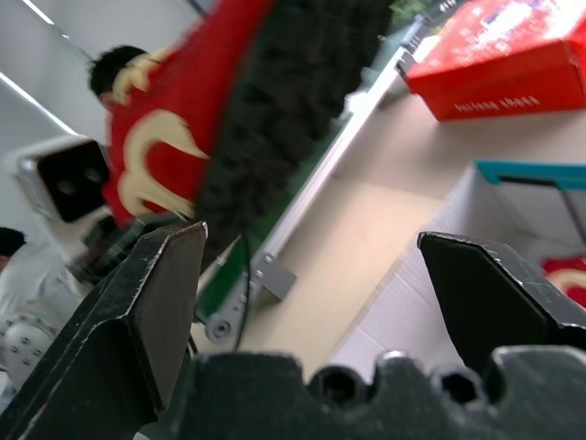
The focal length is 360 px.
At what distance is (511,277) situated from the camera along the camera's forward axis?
0.07 metres

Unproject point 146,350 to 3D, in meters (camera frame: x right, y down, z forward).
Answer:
(-0.025, 0.022, 0.062)

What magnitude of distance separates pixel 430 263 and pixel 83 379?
0.280 feet

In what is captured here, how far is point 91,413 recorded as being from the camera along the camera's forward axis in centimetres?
5.5

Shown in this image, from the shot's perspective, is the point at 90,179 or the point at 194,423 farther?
the point at 90,179

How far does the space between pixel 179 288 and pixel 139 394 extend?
0.02m

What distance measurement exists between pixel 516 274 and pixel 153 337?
0.07m

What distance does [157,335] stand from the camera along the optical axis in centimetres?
6.6

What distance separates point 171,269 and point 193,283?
2.1 cm

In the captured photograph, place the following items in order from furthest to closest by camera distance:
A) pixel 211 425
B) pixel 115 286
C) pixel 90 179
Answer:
pixel 90 179 > pixel 115 286 > pixel 211 425

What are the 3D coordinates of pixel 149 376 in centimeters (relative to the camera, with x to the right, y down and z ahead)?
(-2.5, 2.8, 6.4)

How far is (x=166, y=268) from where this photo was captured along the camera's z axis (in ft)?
0.24

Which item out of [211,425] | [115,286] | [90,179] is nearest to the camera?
[211,425]

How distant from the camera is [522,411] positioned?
4.4cm

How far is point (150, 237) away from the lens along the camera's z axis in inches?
3.15

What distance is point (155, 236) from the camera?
3.20 inches

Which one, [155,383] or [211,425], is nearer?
[211,425]

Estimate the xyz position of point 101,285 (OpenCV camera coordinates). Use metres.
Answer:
(-0.035, 0.012, 0.066)

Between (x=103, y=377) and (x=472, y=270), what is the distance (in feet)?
0.24

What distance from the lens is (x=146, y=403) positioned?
6.7cm

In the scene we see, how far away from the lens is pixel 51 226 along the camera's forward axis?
18.7cm
